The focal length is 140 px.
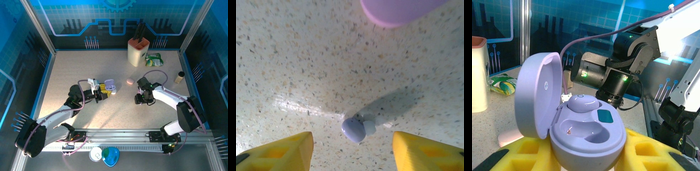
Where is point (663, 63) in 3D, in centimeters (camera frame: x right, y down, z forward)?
(36.9, -10.1, 65.5)

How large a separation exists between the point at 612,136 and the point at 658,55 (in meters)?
0.255

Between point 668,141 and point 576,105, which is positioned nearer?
point 576,105

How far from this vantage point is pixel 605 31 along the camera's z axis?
26.83 inches

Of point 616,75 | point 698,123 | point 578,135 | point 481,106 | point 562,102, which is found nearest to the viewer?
point 578,135

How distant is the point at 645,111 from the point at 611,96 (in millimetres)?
384

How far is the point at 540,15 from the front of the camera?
747 mm

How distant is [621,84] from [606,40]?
1.547 ft

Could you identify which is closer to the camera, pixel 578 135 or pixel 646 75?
pixel 578 135

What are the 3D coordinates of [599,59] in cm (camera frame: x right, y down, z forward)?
(2.6, -4.8, 25.8)

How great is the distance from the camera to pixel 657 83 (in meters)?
0.693

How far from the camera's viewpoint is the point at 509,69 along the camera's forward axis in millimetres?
777

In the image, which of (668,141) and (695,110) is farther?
(668,141)

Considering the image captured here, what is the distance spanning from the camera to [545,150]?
61mm

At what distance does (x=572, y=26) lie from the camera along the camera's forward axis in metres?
0.717

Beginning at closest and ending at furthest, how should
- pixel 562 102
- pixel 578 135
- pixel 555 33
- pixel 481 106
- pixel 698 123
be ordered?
pixel 578 135
pixel 562 102
pixel 481 106
pixel 698 123
pixel 555 33

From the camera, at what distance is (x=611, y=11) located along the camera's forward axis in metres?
0.642

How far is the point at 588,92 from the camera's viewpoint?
67.3 centimetres

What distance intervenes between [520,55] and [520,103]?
88.3cm

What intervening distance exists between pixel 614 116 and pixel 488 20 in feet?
2.424

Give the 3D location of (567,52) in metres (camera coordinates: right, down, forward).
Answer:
(-0.103, -0.183, 0.777)

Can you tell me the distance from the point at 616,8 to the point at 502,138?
2.168ft

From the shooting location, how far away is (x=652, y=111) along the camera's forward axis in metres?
0.612
